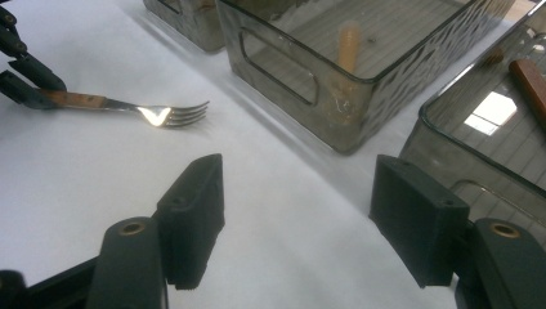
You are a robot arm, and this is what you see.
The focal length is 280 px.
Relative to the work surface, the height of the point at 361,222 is 0.0 cm.
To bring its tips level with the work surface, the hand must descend 8.8 cm.
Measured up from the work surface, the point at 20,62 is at 3.8 cm.
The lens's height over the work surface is 18.6 cm.
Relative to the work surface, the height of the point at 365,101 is 6.1 cm.
